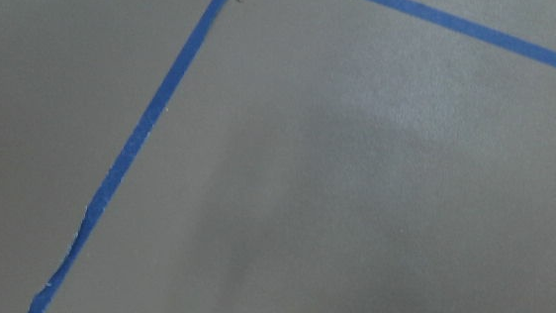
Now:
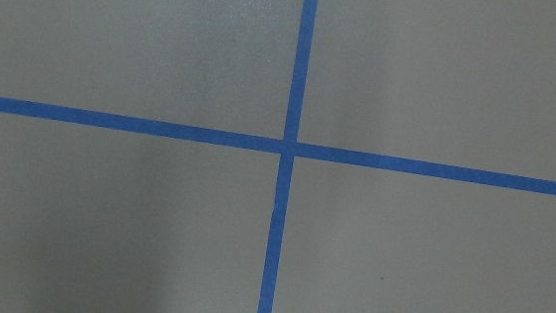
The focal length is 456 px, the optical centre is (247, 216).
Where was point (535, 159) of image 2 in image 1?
out of view
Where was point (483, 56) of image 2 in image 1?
out of view
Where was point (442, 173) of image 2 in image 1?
out of view
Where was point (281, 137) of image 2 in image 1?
out of view
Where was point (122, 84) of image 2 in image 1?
out of view
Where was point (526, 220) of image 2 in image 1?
out of view
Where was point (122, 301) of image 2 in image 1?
out of view
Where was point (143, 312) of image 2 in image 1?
out of view
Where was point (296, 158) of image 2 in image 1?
out of view
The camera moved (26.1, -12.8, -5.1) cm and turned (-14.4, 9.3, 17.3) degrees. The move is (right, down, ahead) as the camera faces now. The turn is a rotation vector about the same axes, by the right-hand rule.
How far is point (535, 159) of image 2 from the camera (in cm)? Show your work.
Same point in image 1: out of view, so can't triangulate
Estimated depth ≈ 33.9 cm
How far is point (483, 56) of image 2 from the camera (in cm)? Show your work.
Same point in image 1: out of view, so can't triangulate
Estimated depth ≈ 33.4 cm
